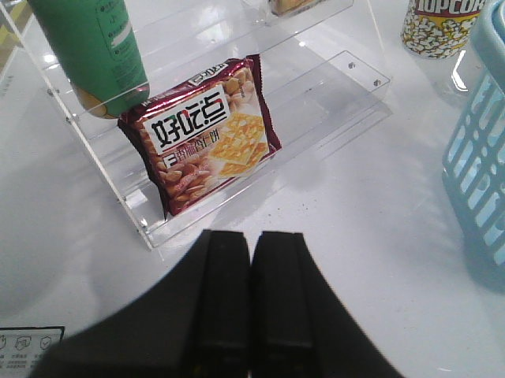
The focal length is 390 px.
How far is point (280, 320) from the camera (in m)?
0.076
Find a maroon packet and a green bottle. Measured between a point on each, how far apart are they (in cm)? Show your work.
Maroon packet: at (202, 134), depth ≈ 36.3 cm
Green bottle: at (88, 33), depth ≈ 29.1 cm
Difference across the image ≈ 10.1 cm
Depth difference = 36.3 - 29.1 = 7.2 cm
Straight-line distance = √(difference across the image² + depth difference²) = √(10.1² + 7.2²) = 12.4 cm
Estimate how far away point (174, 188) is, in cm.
37.3
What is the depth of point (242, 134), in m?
0.393
